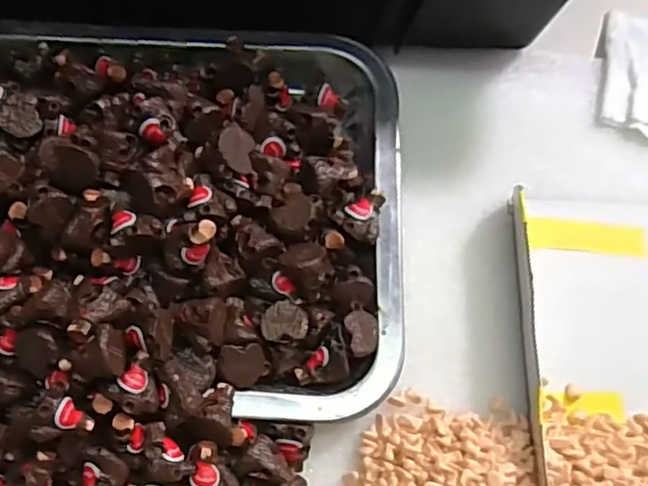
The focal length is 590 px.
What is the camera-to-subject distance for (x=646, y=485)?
253 mm

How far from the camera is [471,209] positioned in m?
0.32

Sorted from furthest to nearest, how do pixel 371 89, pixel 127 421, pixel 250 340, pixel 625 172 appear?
pixel 625 172 > pixel 371 89 > pixel 250 340 > pixel 127 421

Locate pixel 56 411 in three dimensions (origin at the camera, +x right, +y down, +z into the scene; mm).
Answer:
(-94, 59, 188)

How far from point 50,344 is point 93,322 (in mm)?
21

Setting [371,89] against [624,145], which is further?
[624,145]

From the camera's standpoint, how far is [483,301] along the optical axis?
11.64 inches

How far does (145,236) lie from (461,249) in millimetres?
157

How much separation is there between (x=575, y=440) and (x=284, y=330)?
0.13 metres

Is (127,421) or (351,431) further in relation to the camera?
(351,431)

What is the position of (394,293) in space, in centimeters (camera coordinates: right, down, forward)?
(2.8, 2.3, 26.8)

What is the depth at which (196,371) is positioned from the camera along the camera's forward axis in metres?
0.23

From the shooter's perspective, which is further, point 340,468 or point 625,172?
point 625,172

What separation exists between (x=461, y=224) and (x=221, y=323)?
13.4 cm

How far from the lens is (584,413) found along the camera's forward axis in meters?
0.28

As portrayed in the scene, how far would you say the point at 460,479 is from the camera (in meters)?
0.24

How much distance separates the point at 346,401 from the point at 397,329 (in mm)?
39

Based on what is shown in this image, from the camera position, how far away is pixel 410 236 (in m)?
0.30

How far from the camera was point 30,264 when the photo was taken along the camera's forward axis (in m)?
0.22

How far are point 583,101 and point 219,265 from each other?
0.21 meters

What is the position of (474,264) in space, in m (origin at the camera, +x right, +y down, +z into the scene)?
(0.067, 0.013, 0.302)

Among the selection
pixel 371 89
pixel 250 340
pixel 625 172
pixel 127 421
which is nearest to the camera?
pixel 127 421

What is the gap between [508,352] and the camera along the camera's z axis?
0.942 ft
